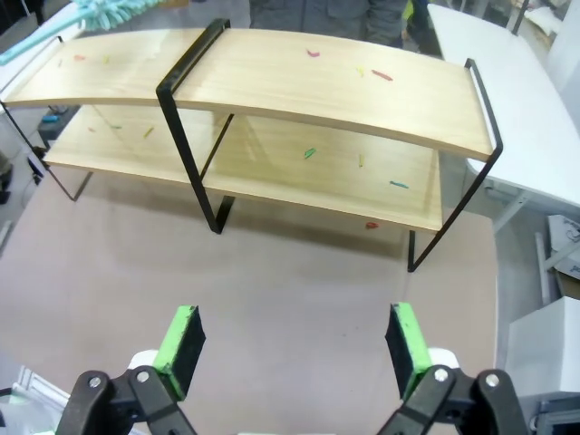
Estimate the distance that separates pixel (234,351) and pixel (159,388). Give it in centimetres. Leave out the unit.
49.9
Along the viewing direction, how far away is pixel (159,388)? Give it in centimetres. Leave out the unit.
8.2
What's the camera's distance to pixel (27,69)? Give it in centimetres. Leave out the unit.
46.4
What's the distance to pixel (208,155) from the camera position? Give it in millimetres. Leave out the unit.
558
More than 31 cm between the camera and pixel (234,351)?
Yes.
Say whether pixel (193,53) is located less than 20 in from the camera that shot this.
Yes.
